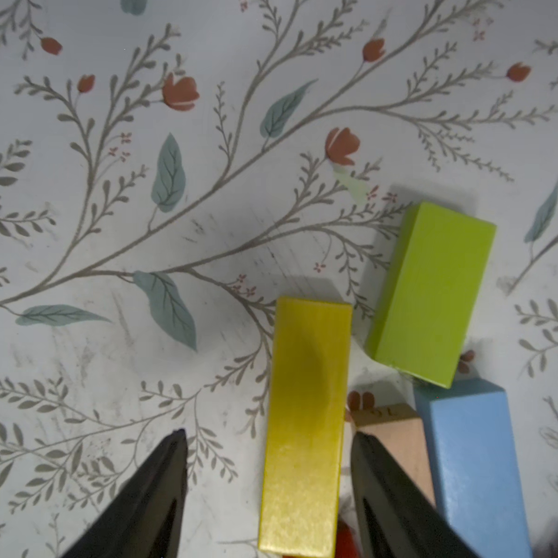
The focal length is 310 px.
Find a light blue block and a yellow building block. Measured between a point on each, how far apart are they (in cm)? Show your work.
Light blue block: pixel (464, 413), depth: about 11.5 cm
Yellow building block: pixel (312, 326), depth: about 11.8 cm
Gap in the image plane: about 6.3 cm
Depth gap = 11.8 - 11.5 = 0.3 cm
Total distance = sqrt(gap in the image plane^2 + depth gap^2) = sqrt(6.3^2 + 0.3^2) = 6.3 cm
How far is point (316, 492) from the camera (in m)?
0.118
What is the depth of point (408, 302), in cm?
11.7
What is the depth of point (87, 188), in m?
0.138
